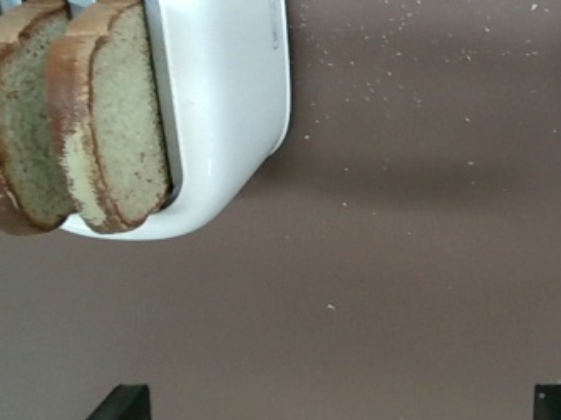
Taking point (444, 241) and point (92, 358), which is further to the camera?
point (92, 358)

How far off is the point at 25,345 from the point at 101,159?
1.464 ft

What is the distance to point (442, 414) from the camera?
60.2 centimetres

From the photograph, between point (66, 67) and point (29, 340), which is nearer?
point (66, 67)

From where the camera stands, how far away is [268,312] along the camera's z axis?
0.600 metres

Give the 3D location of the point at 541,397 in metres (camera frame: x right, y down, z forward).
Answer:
(0.059, 0.043, 0.143)

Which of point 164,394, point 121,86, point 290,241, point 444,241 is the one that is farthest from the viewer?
point 164,394

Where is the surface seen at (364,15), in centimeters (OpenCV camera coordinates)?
(6.1, -14.2, 46.3)

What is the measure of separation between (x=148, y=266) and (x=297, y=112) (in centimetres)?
20.6

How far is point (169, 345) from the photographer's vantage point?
0.644m

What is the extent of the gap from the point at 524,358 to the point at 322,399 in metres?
0.193

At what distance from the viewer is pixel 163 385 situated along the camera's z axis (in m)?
0.667

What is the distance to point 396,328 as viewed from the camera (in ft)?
1.885

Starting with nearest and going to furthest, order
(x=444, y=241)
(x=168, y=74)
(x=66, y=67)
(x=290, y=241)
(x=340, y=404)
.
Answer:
(x=66, y=67) → (x=168, y=74) → (x=444, y=241) → (x=290, y=241) → (x=340, y=404)

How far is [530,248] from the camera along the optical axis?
0.510m

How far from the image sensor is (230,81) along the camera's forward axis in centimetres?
36.3

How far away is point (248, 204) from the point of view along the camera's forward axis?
557mm

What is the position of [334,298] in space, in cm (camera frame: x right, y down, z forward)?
(4.8, 7.7, 57.7)

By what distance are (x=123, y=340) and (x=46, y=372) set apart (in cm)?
9.7

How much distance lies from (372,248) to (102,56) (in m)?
0.310

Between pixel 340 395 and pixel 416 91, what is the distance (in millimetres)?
303

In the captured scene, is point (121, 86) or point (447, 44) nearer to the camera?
point (121, 86)

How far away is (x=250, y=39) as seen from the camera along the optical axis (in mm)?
392
